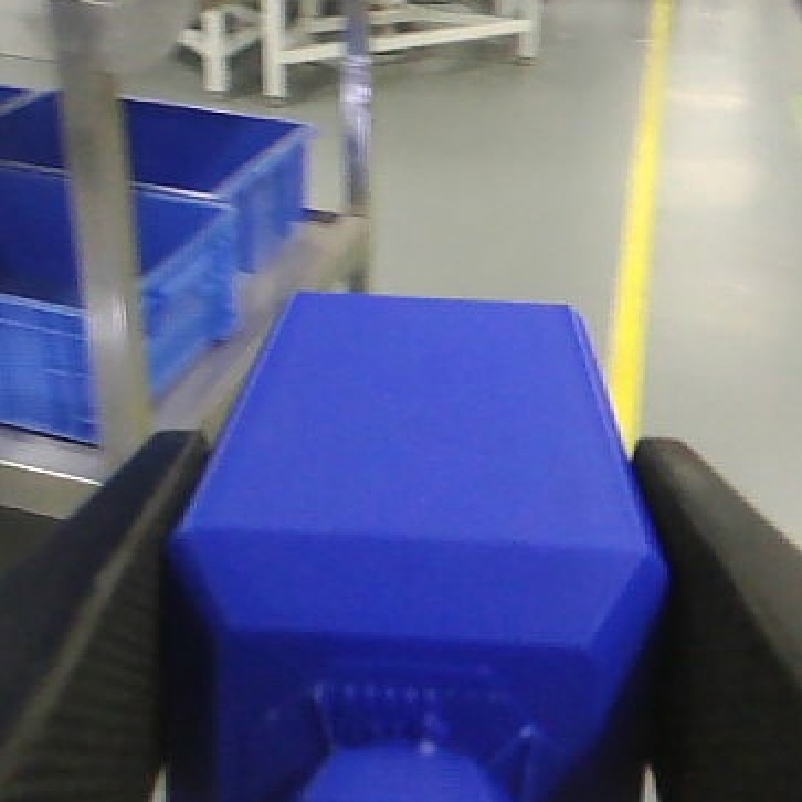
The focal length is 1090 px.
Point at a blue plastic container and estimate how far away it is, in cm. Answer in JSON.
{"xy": [420, 577], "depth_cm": 9.4}
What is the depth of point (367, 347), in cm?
13.7
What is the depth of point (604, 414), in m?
0.122
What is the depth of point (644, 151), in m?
3.246
